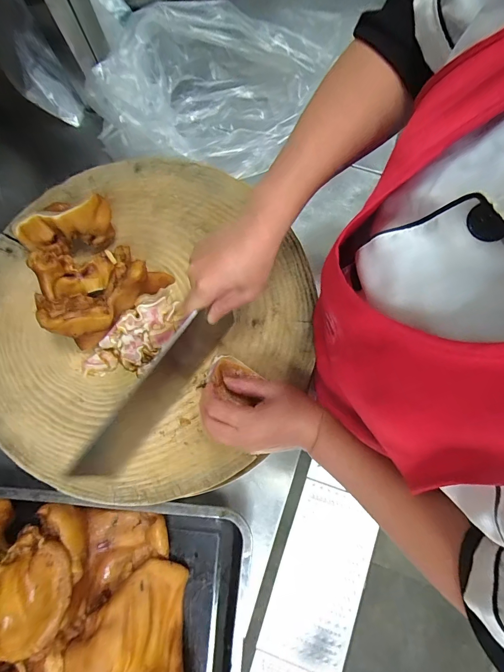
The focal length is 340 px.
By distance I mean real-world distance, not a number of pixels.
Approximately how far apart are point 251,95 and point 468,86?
537mm

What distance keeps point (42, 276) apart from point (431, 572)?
19.51 inches

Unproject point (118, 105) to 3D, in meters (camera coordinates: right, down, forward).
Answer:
(-0.201, -0.349, 0.509)

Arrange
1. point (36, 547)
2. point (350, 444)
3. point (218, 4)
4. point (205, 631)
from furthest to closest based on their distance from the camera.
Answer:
point (218, 4)
point (205, 631)
point (36, 547)
point (350, 444)

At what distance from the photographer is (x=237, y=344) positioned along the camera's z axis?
44.2 centimetres

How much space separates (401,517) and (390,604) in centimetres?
119.4

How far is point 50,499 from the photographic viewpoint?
432mm

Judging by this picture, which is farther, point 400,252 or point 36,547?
point 36,547

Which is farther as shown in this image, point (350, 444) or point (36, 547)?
point (36, 547)

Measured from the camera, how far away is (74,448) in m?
0.412

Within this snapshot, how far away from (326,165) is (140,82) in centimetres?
39.3

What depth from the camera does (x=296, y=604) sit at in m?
1.183

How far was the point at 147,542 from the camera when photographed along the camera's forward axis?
45.5cm

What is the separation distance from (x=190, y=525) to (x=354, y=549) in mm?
1004

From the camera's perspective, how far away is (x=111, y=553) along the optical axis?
447mm

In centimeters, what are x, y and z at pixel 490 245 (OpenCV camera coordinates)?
(11.5, -4.4, 16.3)

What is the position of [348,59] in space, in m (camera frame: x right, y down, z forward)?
(0.084, -0.240, 0.291)

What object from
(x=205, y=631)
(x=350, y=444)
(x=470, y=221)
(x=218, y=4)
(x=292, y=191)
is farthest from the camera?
(x=218, y=4)

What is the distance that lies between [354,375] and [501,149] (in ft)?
0.522

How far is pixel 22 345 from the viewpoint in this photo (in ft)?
1.453

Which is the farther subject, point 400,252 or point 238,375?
point 238,375

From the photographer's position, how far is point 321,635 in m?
1.142

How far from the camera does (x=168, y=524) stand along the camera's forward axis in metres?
0.463
